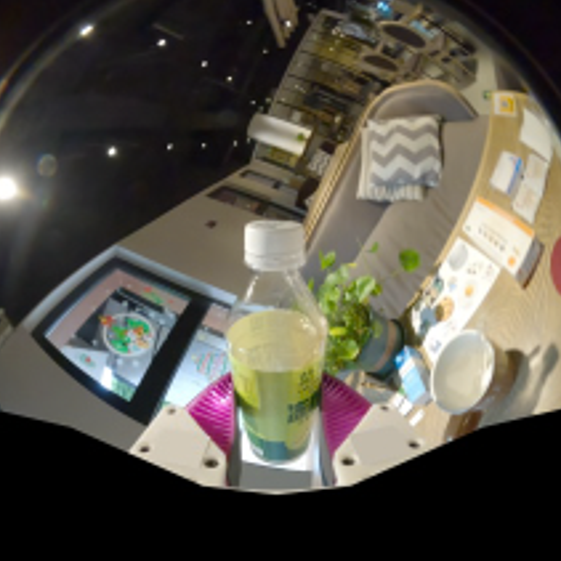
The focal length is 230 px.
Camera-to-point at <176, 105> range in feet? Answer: 6.5
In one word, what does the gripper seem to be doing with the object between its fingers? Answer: Holding
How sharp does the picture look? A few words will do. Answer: Somewhat soft and low-resolution
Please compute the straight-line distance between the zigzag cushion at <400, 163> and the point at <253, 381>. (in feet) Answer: 3.7
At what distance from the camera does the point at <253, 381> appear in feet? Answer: 0.3
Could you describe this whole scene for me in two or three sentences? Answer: A gripper with magenta ribbed fingers is around a clear plastic bottle of yellow-green drink in a wide, fisheye view of an indoor space. Behind it are a leafy green plant, a curved grey sofa with a patterned cushion, and a wooden table with a white cup and some papers or cards. On the left is a lit screen showing a picture of a dish, beneath a dark ceiling dotted with small lights.
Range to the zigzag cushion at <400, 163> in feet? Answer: 2.8
